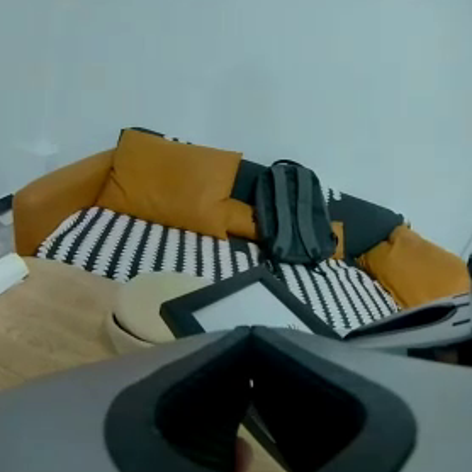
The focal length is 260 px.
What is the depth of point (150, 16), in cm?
98.9
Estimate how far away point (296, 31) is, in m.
1.017
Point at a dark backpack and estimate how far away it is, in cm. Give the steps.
Location: (291, 209)
Edges: (277, 161), (303, 261)
Apparent span = √((303 − 277)² + (261 − 161)²) = 103 px
Real span ≈ 44.3 cm
Distance = focal length × real span / apparent span = 260 × 44.3 / 103 = 111.8 cm
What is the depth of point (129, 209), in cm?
92.3
